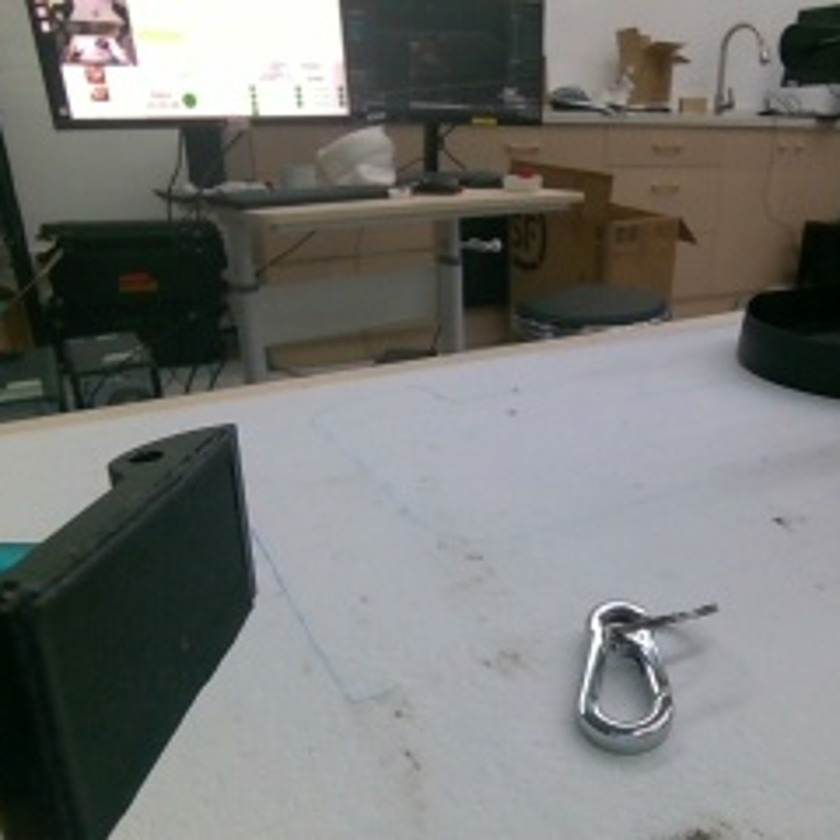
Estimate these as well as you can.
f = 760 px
A gripper closing on the silver carabiner needs an opening of about 0.9 inches.
From the look of it, the silver carabiner is 8.6 inches from the camera.
